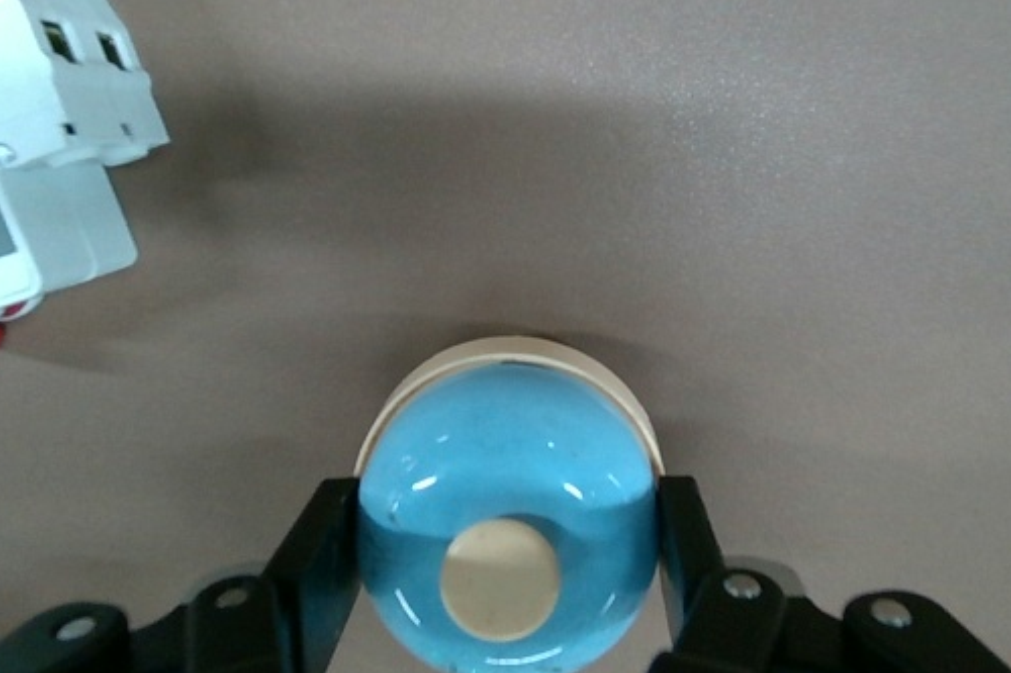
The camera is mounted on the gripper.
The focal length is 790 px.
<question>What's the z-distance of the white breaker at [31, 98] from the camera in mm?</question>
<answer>Estimated at 138mm.</answer>
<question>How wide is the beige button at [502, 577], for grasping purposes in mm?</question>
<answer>About 19mm.</answer>
